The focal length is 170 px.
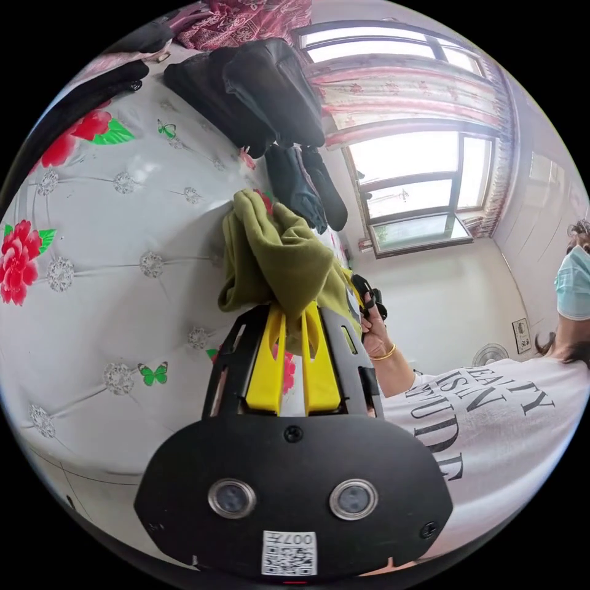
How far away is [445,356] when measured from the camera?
69.93 inches

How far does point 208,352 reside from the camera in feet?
0.765

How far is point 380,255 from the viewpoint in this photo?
212.7 cm

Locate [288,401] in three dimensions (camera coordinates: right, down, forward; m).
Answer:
(-0.025, 0.260, 0.400)

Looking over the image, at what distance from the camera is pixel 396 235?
91.18 inches

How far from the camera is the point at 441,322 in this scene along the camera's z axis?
1.888 m

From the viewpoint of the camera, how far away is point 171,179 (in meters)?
0.193

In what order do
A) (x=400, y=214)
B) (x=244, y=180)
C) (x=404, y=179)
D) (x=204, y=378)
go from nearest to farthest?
(x=204, y=378) → (x=244, y=180) → (x=404, y=179) → (x=400, y=214)

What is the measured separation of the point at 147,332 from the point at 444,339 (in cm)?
279.9

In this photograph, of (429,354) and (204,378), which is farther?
(429,354)

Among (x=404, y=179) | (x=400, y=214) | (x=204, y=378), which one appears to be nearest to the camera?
(x=204, y=378)

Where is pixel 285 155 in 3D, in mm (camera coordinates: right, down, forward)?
(-50, -553, 527)

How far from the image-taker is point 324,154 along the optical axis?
1373 mm

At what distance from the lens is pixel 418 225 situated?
6.897 ft

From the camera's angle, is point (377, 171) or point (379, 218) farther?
point (379, 218)

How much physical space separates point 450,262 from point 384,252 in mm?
1114

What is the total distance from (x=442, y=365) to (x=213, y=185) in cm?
284.3

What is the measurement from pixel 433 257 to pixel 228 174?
2776 millimetres

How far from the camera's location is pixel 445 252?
1970mm

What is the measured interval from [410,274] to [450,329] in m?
0.987

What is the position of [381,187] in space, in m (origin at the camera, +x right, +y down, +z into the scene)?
(1.088, -1.469, 1.815)

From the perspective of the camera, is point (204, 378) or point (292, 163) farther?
point (292, 163)

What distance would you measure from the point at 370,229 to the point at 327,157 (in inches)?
48.19
